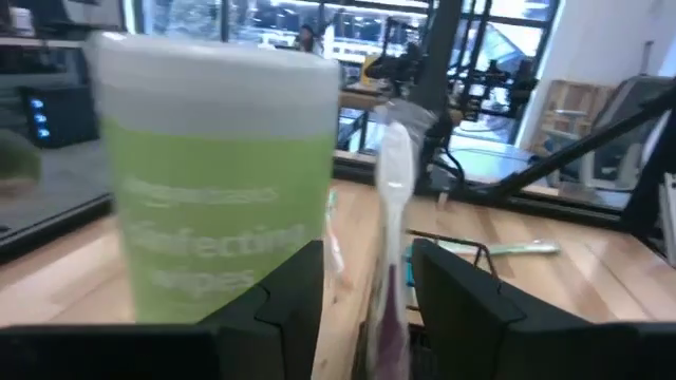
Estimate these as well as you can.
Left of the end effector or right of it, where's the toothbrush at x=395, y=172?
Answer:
right
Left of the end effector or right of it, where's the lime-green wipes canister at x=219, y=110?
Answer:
left
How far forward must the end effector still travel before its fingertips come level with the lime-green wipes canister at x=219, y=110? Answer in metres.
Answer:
0.024
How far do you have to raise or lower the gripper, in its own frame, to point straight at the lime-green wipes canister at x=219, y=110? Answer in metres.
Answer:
up: 0.042
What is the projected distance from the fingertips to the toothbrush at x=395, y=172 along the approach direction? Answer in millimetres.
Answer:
31
